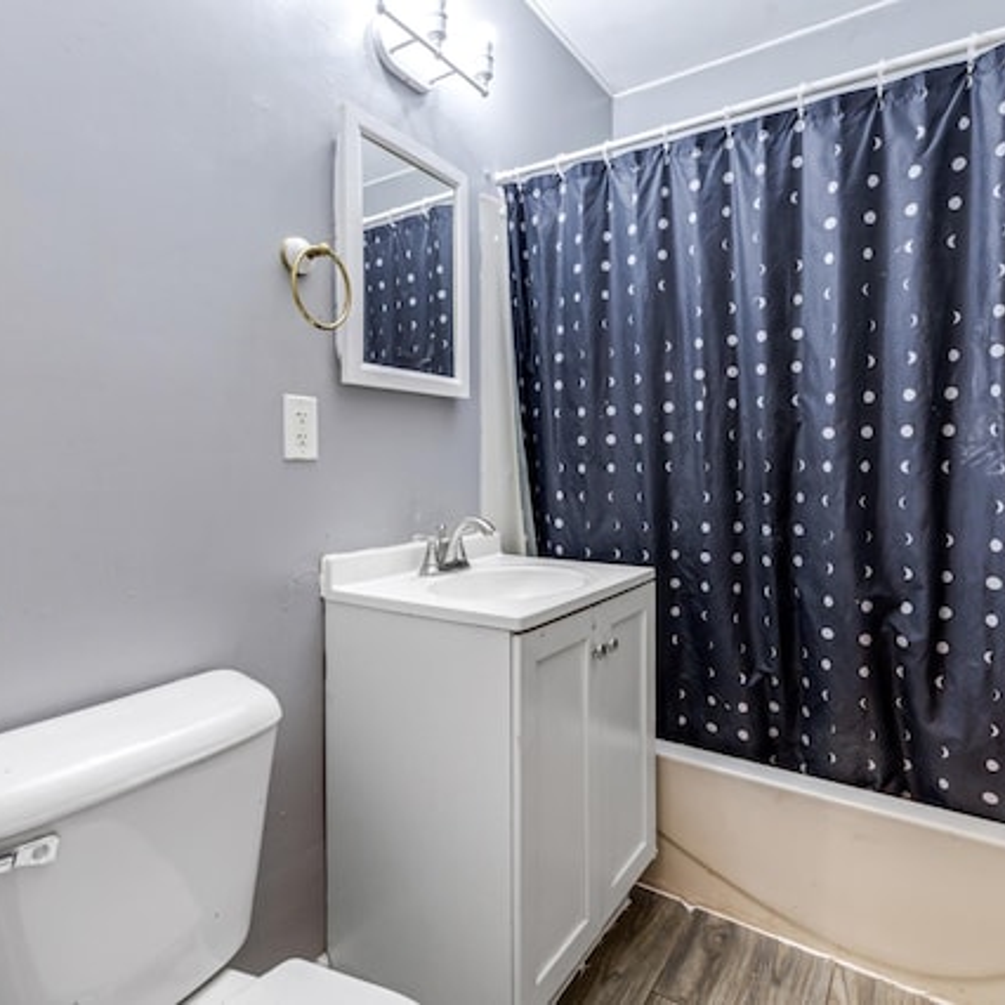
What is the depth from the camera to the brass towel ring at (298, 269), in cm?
127.2
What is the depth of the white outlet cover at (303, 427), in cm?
129.7
